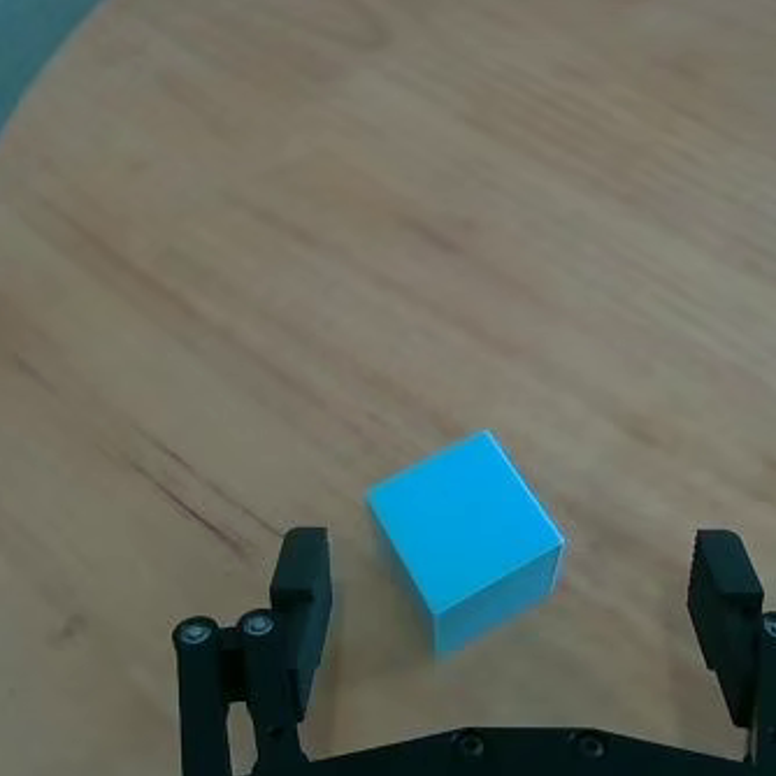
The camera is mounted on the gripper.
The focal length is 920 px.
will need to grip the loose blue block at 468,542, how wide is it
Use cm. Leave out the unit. 3.1
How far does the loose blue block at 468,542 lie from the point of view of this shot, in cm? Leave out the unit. 18.0
